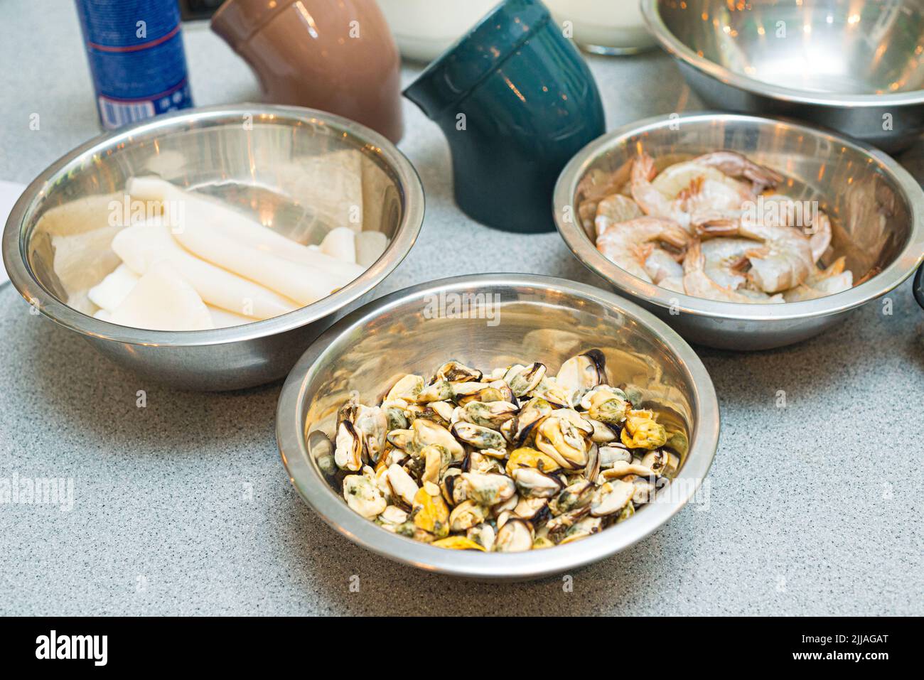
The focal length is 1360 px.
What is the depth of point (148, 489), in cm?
72.5
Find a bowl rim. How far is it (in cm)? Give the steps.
Position in the image: (465, 558)
Opposite edges: (280, 447), (716, 440)
Size in the image = sqrt((716 - 280)^2 + (447 - 440)^2) = 436 px
Physical size ≈ 20.3 cm
Distance from the camera = focal length * physical size / size in the image = 1360 * 20.3 / 436 = 63.3 cm
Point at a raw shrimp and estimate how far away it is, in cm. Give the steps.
Position in the image: (772, 253)
Opposite edges: (701, 216), (809, 274)
Size in the image = sqrt((809 - 701)^2 + (274 - 216)^2) = 123 px
Physical size ≈ 7.3 cm
Distance from the camera = focal length * physical size / size in the image = 1360 * 7.3 / 123 = 80.7 cm
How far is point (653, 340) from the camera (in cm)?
70.6
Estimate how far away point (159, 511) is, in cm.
71.4
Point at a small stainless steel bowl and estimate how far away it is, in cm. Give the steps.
Position in the image: (490, 344)
Opposite edges: (280, 403), (712, 389)
Size in the image = sqrt((712 - 280)^2 + (403 - 389)^2) = 432 px
Physical size ≈ 22.8 cm
Distance from the camera = focal length * physical size / size in the image = 1360 * 22.8 / 432 = 71.8 cm
